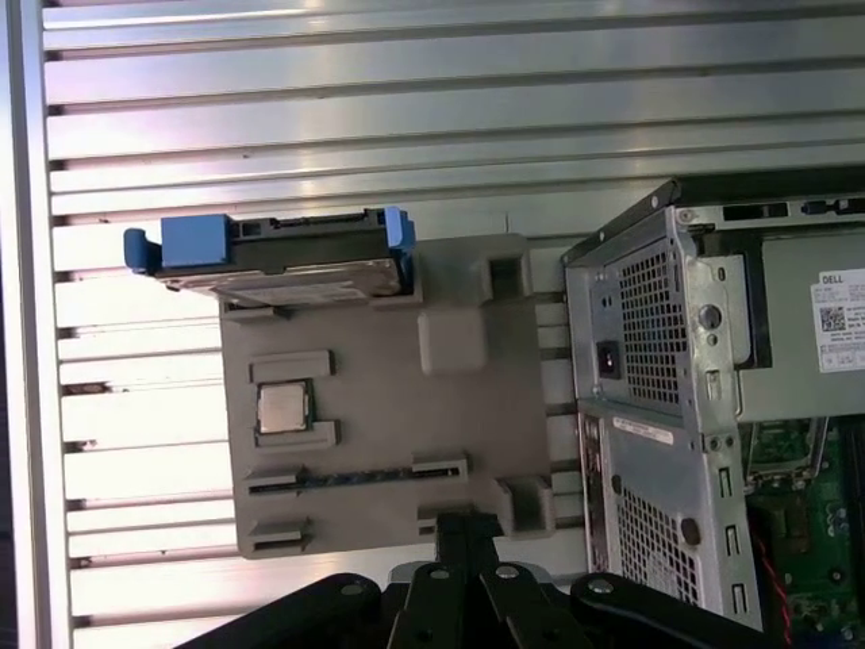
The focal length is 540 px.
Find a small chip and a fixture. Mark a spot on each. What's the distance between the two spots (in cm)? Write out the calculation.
Small chip: pixel (283, 406), depth ~ 35.7 cm
Fixture: pixel (385, 406), depth ~ 36.7 cm
Difference in the image plane ~ 6.8 cm
Depth difference = 36.7 - 35.7 = 1.0 cm
Total distance = sqrt(difference in the image plane**2 + depth difference**2) = sqrt(6.8**2 + 1.0**2) = 6.9 cm
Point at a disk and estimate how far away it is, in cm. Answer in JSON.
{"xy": [283, 260], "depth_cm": 22.3}
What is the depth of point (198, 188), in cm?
38.0
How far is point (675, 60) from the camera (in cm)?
39.1
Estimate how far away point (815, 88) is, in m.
0.394
